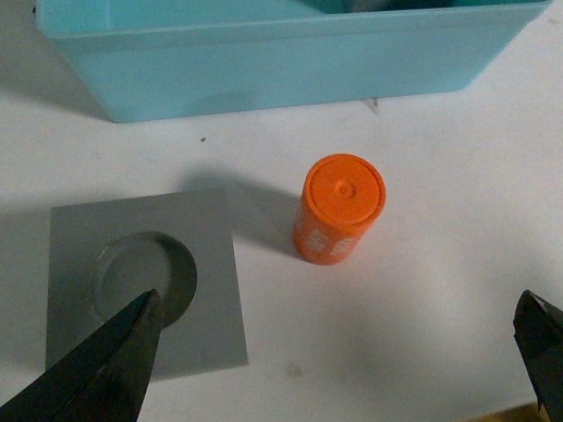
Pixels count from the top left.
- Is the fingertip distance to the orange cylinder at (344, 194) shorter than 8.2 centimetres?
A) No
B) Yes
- A
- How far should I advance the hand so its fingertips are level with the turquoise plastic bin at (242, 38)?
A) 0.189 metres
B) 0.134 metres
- A
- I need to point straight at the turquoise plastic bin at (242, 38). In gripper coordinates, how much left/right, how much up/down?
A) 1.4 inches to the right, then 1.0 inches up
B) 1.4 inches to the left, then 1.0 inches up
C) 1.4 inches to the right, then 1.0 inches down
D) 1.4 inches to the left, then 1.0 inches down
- B
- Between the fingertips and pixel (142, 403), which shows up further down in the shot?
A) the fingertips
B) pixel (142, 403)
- B
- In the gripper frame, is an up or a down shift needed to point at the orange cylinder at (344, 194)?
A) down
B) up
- A
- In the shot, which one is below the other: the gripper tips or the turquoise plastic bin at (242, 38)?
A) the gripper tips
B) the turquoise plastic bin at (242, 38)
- A
